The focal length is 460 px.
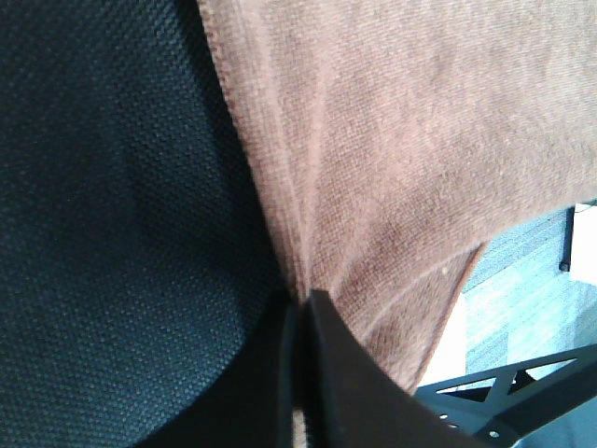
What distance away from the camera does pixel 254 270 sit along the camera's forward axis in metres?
0.130

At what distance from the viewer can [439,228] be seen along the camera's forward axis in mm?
175

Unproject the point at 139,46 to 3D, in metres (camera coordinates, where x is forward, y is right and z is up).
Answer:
(0.108, -0.037, 0.037)

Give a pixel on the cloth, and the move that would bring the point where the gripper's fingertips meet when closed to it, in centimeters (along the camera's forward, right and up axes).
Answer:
[393,140], offset (4.2, 3.4, 5.4)

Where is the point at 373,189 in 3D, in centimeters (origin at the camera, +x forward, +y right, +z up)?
(15.8, 2.6, 0.5)

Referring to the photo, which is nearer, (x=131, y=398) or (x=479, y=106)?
(x=131, y=398)

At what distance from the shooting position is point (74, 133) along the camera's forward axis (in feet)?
0.338

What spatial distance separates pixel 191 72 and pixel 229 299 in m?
0.061

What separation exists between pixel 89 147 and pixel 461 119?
0.468 feet

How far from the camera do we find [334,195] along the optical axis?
0.477 feet

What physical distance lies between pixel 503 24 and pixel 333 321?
160 millimetres

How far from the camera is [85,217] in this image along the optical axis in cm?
10.6

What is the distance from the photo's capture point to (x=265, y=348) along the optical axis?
87 millimetres

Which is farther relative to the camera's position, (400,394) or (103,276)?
(103,276)

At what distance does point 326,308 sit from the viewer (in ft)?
0.344

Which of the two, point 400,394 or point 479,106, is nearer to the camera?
point 400,394

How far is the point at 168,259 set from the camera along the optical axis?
118 mm

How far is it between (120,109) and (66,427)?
2.99 inches
